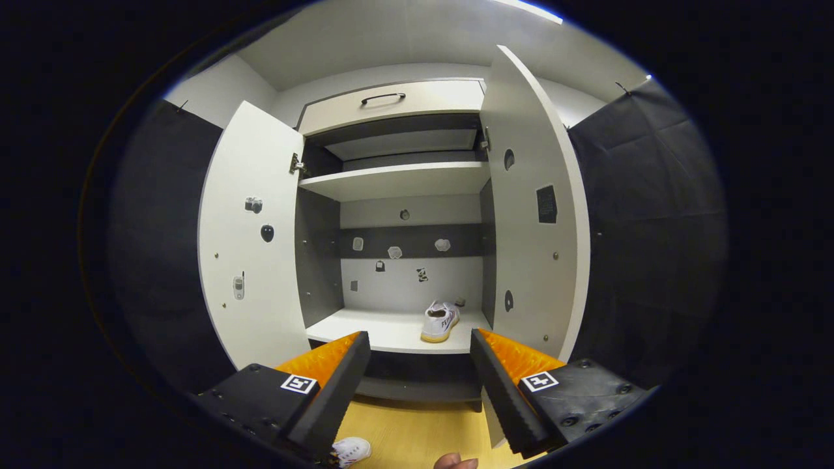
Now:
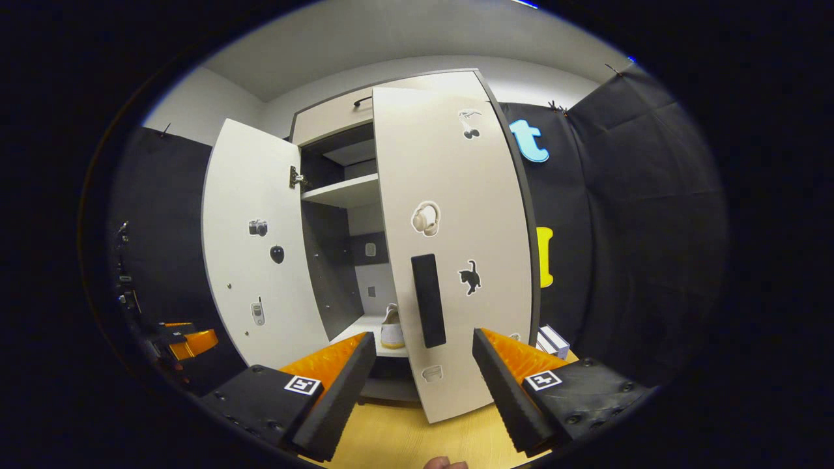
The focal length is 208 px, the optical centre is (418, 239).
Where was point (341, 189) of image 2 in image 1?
[341, 179]
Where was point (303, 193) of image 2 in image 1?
[301, 180]
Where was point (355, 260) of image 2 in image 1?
[341, 253]
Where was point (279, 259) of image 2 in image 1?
[268, 238]
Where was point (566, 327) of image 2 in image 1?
hidden
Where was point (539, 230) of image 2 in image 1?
hidden
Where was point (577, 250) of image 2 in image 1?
hidden
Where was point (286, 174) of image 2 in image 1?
[288, 160]
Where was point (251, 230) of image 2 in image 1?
[247, 206]
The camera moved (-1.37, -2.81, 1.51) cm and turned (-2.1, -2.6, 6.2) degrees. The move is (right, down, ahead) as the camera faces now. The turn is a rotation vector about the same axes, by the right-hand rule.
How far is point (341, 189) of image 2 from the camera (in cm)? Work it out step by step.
Match in image 1: (341, 179)
Lens distortion: too large to triangulate
Depth by eye ~ 47.5 cm
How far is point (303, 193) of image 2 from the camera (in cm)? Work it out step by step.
Match in image 1: (301, 180)
Lens distortion: too large to triangulate
Depth by eye ~ 47.2 cm
